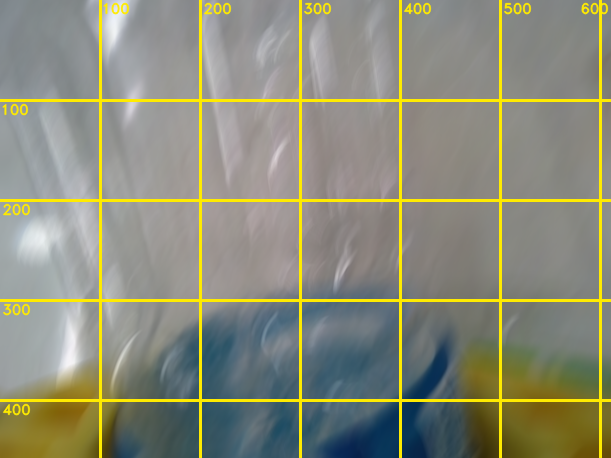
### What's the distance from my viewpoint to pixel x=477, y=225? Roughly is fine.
About 19 centimeters

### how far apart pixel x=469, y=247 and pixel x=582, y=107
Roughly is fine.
About 11 centimeters

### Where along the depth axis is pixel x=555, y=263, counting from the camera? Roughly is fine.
About 19 centimeters

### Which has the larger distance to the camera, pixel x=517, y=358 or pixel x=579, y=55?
Pixel x=579, y=55

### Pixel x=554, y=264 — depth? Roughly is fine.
About 19 centimeters

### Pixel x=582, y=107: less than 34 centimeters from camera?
Yep

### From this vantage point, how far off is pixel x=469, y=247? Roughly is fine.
About 19 centimeters

